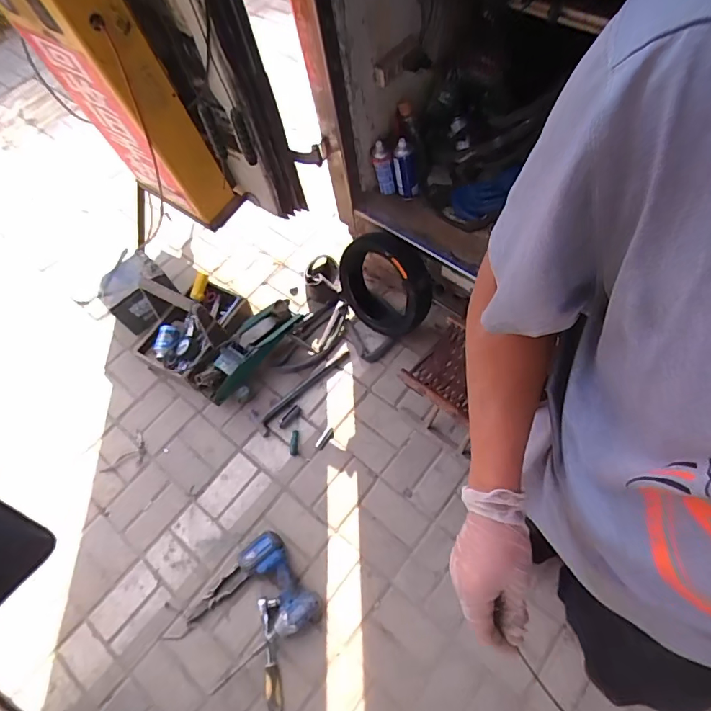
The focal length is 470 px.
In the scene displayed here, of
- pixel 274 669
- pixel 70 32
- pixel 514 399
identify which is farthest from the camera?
pixel 274 669

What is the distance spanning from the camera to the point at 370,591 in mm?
1216

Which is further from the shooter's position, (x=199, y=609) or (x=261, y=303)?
(x=261, y=303)

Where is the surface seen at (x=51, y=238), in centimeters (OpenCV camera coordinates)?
(-118.8, -45.7, 184.8)

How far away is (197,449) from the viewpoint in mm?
1431

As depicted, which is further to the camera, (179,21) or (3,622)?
(3,622)

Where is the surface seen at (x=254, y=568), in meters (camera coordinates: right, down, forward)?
(-0.258, 0.547, 1.217)

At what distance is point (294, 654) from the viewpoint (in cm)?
117.6

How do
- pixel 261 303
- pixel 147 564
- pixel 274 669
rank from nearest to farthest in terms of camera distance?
pixel 274 669, pixel 147 564, pixel 261 303

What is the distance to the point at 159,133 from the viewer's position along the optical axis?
112.8 cm

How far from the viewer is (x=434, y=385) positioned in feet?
3.796

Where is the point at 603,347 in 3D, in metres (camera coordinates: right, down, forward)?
(0.157, -0.005, 0.292)

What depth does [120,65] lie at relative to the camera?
37.94 inches

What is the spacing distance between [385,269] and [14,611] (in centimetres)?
143.6

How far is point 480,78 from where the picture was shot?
3.935ft

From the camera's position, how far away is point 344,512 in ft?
4.310

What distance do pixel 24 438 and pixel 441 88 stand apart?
5.569 ft

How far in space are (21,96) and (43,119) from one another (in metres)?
0.231

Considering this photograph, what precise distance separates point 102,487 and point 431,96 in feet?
4.829

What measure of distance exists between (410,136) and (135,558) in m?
1.403

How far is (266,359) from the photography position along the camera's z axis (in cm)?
149.4

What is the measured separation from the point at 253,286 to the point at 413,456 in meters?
0.829
